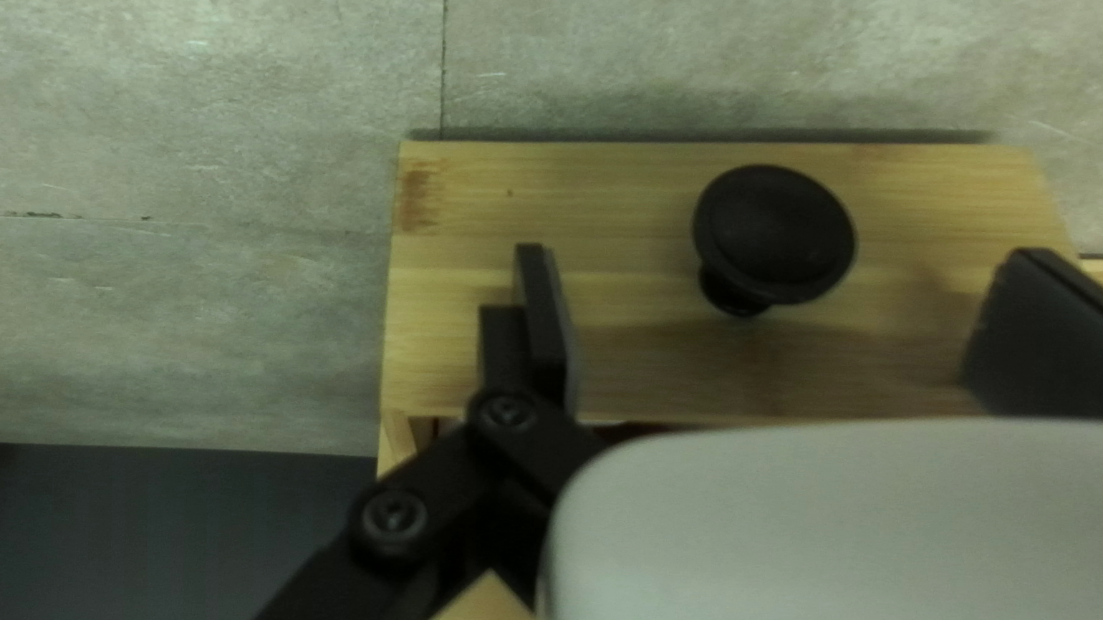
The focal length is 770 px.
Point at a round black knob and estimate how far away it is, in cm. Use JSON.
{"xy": [773, 236], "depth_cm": 16.0}
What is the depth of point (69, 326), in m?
0.333
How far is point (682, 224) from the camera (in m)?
0.183
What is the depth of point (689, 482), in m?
0.076
